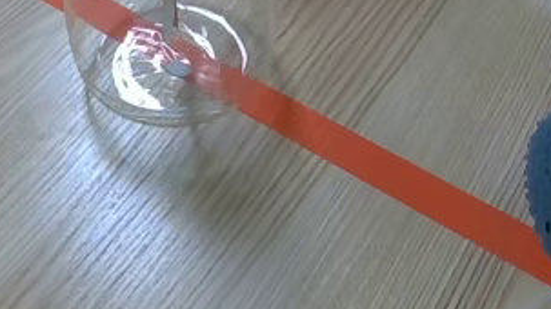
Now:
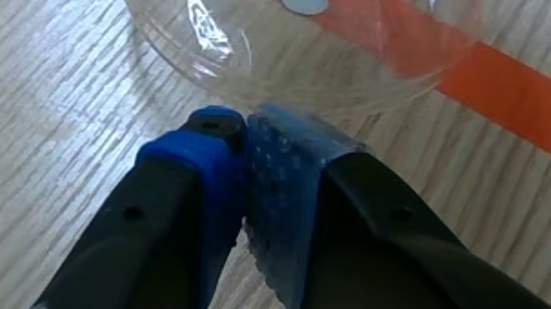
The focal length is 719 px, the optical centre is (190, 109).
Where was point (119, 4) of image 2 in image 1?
[78, 73]
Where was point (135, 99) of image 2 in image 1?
[84, 120]
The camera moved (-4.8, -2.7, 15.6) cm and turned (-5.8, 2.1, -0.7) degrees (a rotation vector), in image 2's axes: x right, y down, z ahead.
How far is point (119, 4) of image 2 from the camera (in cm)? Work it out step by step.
Match in image 1: (78, 73)
Lens distortion: small
With the camera's turn undone = (78, 73) rotated by (5.8, -2.1, 0.7) degrees = (50, -3)
Parallax in x = 50 − 119 = -69 px
Pixels from centre = 50 − 190 = -140 px
Depth = (focal length × move right − pixels from centre × move ahead) / parallax = (719 × (-4.8) − (-140) × 15.6) / (-69) = (-3451.2 − (-2184)) / (-69) = -1267.2 / (-69) = 18.4 cm
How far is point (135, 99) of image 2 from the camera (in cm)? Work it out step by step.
Match in image 1: (84, 120)
Lens distortion: small
With the camera's turn undone = (84, 120) rotated by (5.8, -2.1, 0.7) degrees = (57, 45)
Parallax in x = 57 − 135 = -78 px
Pixels from centre = 57 − 190 = -133 px
Depth = (focal length × move right − pixels from centre × move ahead) / parallax = (719 × (-4.8) − (-133) × 15.6) / (-78) = (-3451.2 − (-2074.8)) / (-78) = -1376.4 / (-78) = 17.6 cm
